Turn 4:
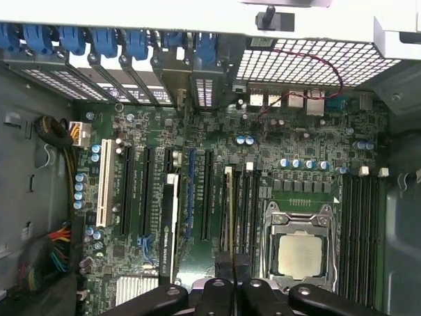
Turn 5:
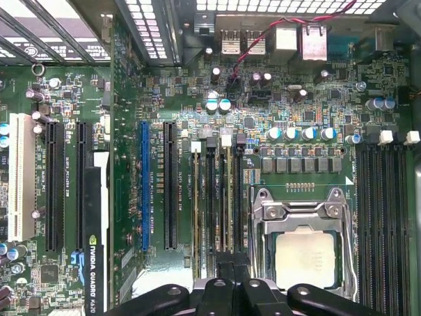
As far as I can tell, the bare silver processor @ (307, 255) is 20cm from the camera.
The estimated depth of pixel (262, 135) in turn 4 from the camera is 29cm.
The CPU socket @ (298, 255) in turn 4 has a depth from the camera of 27cm.
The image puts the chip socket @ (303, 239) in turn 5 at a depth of 20cm.
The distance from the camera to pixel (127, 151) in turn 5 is 15cm.
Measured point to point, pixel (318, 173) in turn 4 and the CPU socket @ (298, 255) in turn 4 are 9cm apart.
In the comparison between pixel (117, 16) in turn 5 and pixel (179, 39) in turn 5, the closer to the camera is pixel (117, 16) in turn 5.
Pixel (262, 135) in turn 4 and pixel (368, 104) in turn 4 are 11cm apart.
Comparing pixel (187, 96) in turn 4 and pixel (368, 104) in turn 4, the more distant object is pixel (368, 104) in turn 4.
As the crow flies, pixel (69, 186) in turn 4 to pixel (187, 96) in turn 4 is 16cm.
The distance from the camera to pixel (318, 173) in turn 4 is 28cm.
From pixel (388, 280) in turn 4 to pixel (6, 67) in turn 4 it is 38cm.
